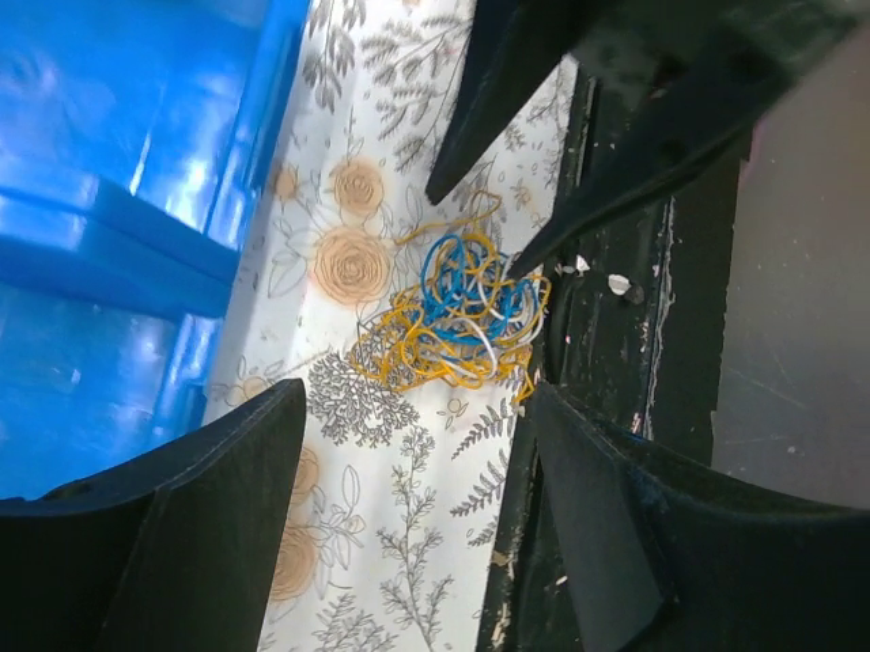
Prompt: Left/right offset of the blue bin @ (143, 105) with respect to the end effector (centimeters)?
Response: 13.0 centimeters left

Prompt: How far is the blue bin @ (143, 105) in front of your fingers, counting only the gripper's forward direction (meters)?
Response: 0.155 meters

